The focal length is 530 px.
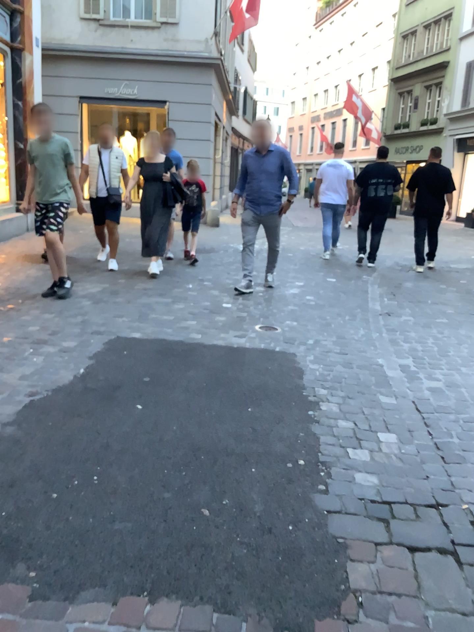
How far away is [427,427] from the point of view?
2.68 meters

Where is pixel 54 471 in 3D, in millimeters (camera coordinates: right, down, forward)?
(-704, 630, 2055)

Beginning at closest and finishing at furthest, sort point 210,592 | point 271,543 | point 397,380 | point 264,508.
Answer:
point 210,592, point 271,543, point 264,508, point 397,380

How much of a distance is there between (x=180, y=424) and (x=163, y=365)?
2.64 feet

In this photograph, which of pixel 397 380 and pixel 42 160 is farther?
pixel 42 160

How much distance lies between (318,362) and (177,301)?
5.84ft

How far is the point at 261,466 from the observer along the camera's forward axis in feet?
7.22

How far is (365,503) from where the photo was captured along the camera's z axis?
2.01 m

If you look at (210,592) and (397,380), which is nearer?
(210,592)

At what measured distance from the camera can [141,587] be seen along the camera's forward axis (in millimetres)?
1539

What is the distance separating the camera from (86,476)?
203 centimetres

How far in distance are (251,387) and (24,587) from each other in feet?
5.61

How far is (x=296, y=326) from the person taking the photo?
14.2ft

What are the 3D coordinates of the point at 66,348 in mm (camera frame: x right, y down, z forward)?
(-1113, 257, 3484)

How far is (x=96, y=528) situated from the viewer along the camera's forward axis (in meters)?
1.74

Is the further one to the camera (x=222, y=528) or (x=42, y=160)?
(x=42, y=160)

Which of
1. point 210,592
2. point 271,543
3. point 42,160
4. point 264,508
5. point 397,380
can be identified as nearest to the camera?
point 210,592

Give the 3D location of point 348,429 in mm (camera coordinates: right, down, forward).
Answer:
(551, 592, 2605)

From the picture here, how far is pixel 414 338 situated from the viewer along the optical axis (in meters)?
4.23

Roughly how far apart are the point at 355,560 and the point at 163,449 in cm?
93

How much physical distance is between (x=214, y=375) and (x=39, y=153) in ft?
9.49

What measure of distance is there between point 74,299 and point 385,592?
12.6 ft

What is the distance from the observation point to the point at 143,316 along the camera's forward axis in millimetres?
4328
